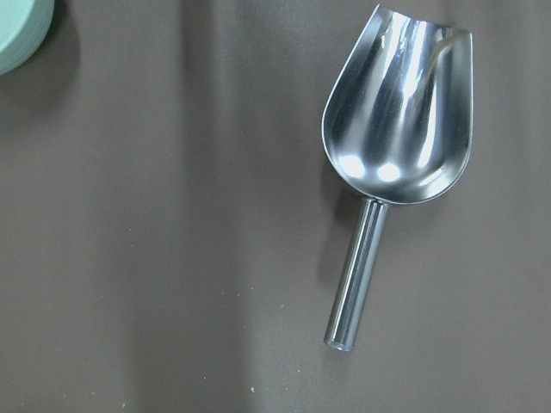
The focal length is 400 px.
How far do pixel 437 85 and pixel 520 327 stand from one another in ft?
0.61

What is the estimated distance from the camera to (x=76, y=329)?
0.977 ft

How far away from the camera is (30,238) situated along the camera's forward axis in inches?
11.77

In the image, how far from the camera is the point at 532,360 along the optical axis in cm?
29.0

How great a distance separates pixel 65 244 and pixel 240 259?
5.19 inches

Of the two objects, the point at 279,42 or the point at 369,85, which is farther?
the point at 279,42

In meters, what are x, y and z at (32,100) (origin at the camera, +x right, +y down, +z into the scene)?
(-0.184, -0.079, 0.300)

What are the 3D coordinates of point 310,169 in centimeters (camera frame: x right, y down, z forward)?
(2.5, -2.7, 29.5)

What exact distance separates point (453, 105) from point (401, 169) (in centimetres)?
5.3

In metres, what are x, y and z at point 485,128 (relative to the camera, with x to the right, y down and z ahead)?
(0.154, -0.056, 0.292)

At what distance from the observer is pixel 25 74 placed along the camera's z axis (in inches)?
11.82

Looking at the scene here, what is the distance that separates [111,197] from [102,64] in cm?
10.0

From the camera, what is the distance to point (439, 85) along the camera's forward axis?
0.27 meters

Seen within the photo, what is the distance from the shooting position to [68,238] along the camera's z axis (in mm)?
298

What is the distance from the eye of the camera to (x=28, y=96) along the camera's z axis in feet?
0.98

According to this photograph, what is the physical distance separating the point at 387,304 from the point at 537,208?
0.13 meters

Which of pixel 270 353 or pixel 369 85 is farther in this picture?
pixel 270 353

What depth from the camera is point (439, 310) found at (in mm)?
292

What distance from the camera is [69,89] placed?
299 mm

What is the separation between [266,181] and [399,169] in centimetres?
9.4

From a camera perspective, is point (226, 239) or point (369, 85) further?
point (226, 239)
